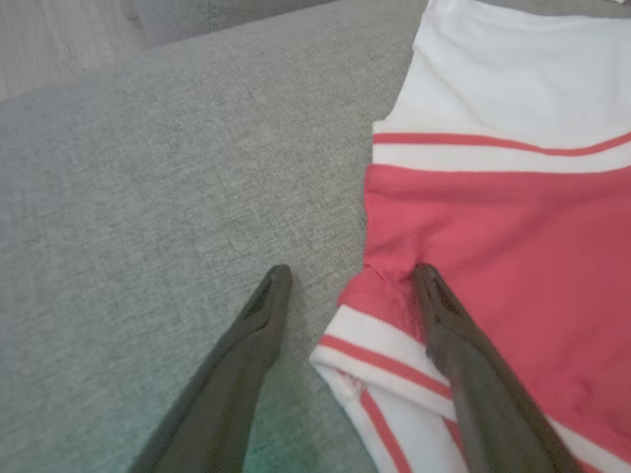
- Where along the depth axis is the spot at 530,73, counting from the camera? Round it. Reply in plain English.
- Relative to the camera, the spot at 530,73 sits at a depth of 6 inches.
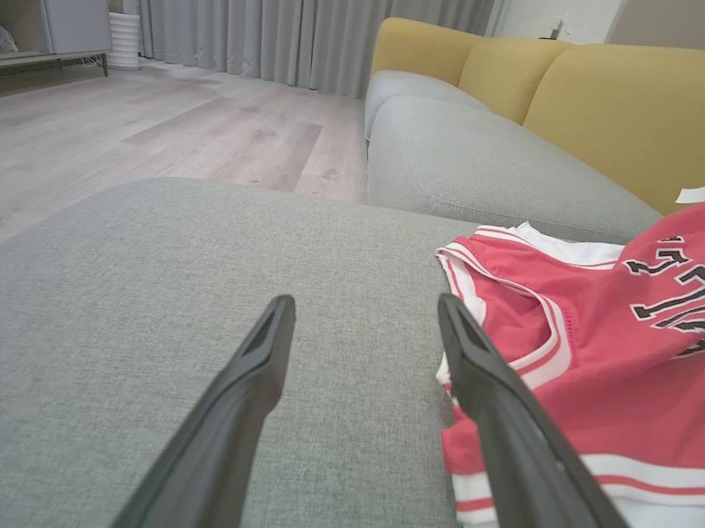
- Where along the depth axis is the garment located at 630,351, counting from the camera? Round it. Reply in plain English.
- Relative to the camera, the garment located at 630,351 sits at a depth of 7 inches.
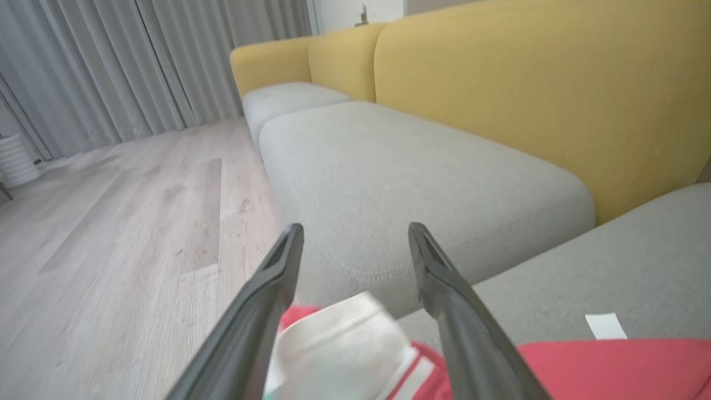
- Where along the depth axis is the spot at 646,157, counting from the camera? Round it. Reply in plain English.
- Relative to the camera, the spot at 646,157 sits at a depth of 19 inches.
